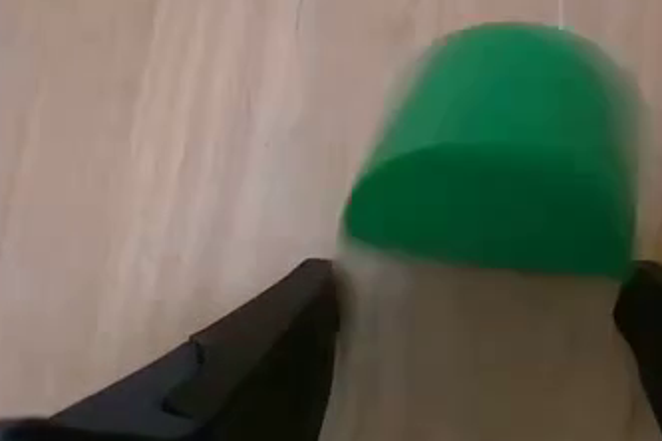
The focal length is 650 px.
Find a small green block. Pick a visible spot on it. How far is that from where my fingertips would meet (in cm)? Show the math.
Where the fingertips would meet: pixel (480, 300), depth: about 11.0 cm
Small green block: pixel (499, 153), depth: about 8.5 cm
Ahead = object depth - fingertip depth = 8.5 - 11.0 = -2.5 cm
Right of the fingertips: about 0.0 cm
Down from the fingertips: about -2.3 cm
Straight-line distance = sqrt(ahead^2 + right^2 + down^2) = sqrt((-2.5)^2 + 0.0^2 + (-2.3)^2) = 3.4 cm
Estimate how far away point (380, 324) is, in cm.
10.3
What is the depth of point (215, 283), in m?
0.104
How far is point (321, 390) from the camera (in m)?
0.095
